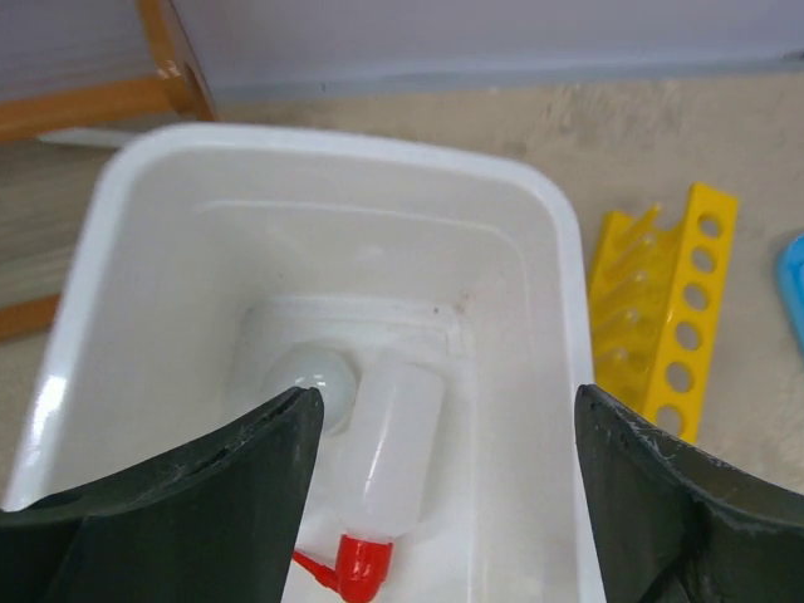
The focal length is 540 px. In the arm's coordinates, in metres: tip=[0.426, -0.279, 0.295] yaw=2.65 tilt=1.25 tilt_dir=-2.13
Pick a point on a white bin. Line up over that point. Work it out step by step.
White bin: pixel (135, 239)
Going straight down, the gripper lands at: (391, 478)
Error right in the image ≈ -0.138 m
Error up in the image ≈ 0.095 m
Image right, in the arm's axes = (cos(yaw), sin(yaw)) = (cos(2.65), sin(2.65)) = (-0.882, 0.472)
Image up, in the arm's axes = (-sin(yaw), cos(yaw)) = (-0.472, -0.882)
Move = error right * image right + error up * image up = -0.138 * (-0.882, 0.472) + 0.095 * (-0.472, -0.882) = (0.077, -0.149) m
Goal = tip + move = (0.426, -0.279) + (0.077, -0.149) = (0.503, -0.428) m
Length of the move = sqrt(0.077^2 + (-0.149)^2) = 0.168 m
Already lined up (within 0.02 m)? 0.168 >= 0.02, so no
